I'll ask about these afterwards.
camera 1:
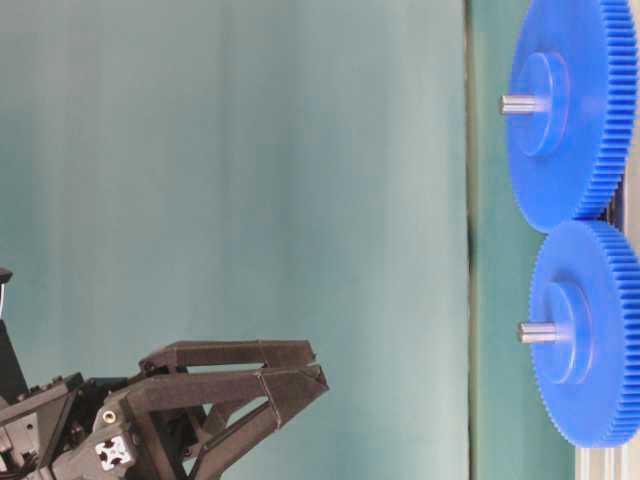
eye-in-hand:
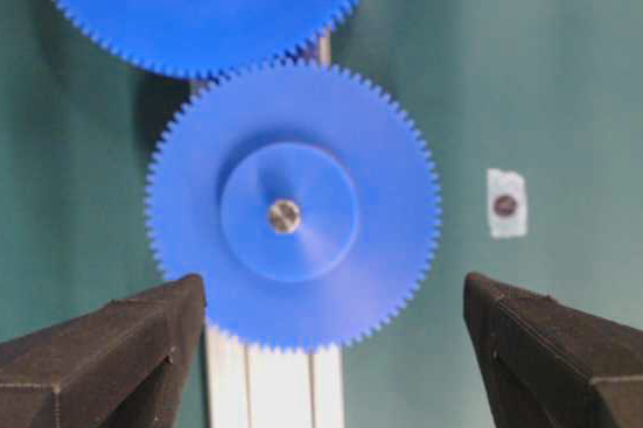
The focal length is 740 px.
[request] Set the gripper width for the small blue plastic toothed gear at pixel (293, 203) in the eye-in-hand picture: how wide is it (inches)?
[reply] I'd estimate 4.8 inches.
